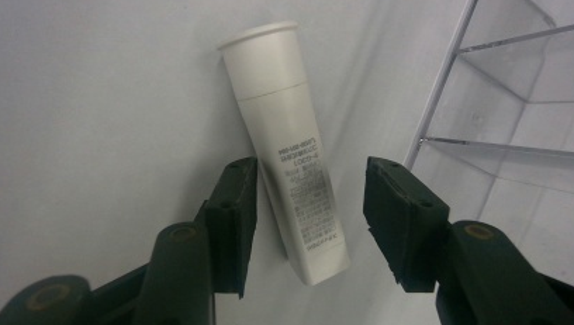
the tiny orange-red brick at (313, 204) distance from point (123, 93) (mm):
Tiny orange-red brick not visible
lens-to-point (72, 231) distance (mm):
100
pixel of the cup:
Not in frame
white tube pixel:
(289, 147)
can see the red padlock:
No
